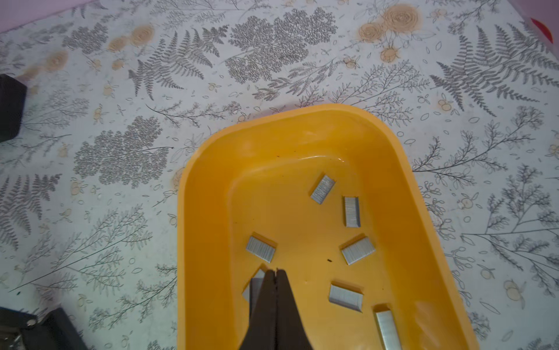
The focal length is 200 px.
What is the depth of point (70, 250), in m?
0.218
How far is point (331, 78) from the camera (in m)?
0.235
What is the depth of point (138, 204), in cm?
22.3
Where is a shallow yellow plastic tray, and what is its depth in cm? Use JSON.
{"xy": [253, 173], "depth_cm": 21.0}
